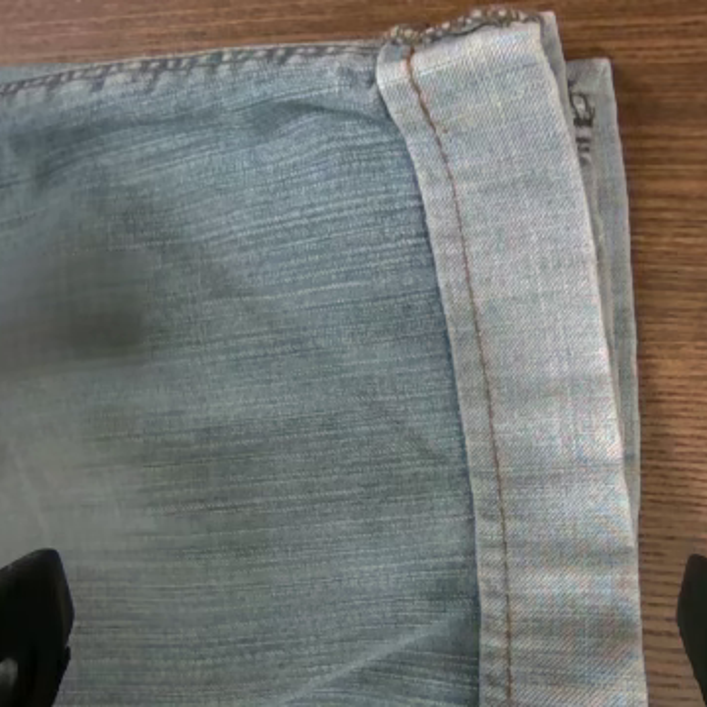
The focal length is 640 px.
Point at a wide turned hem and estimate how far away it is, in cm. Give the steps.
Pixel: (523, 334)
Edge pixels: (458, 382), (610, 357)
Span in the image = sqrt((610 - 458)^2 + (382 - 357)^2) = 154 px
Real span ≈ 3.5 cm
Depth = focal length * real span / span in the image = 640 * 3.5 / 154 = 14.5 cm
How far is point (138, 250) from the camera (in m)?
0.17
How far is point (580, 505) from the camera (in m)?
0.15
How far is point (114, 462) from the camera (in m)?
0.18
